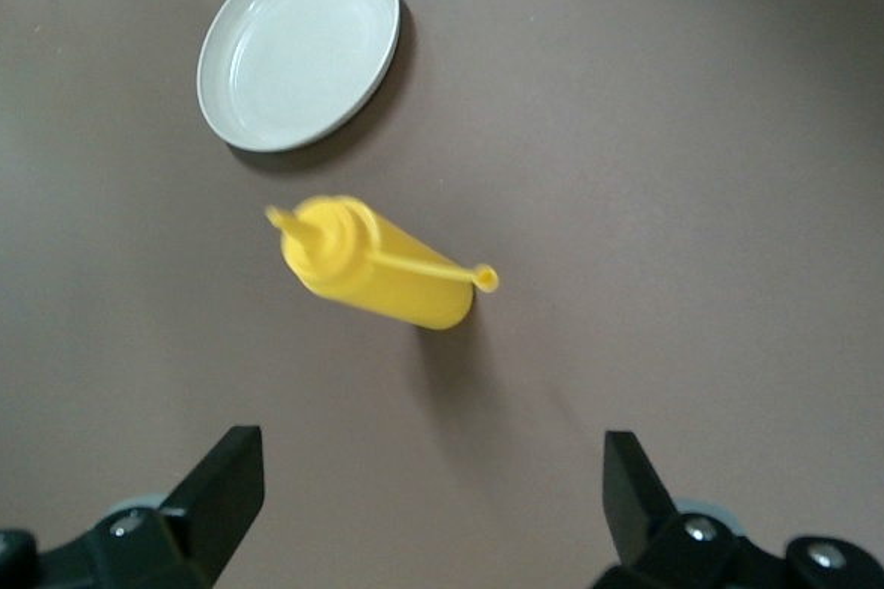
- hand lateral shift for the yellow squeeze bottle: 4.7 cm to the left
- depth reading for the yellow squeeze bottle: 26.5 cm
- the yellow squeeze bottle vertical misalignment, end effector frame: 3.7 cm up
